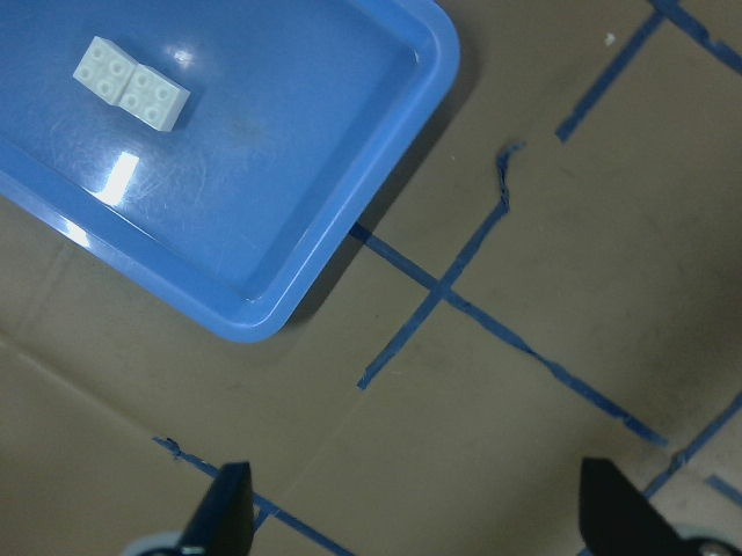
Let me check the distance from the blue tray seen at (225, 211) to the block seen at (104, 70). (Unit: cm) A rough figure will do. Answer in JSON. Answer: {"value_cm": 12}
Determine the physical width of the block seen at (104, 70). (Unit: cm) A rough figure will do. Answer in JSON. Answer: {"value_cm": 3}
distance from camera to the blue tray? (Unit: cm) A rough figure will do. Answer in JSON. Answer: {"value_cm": 40}
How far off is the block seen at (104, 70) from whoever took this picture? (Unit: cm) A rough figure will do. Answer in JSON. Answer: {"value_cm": 36}
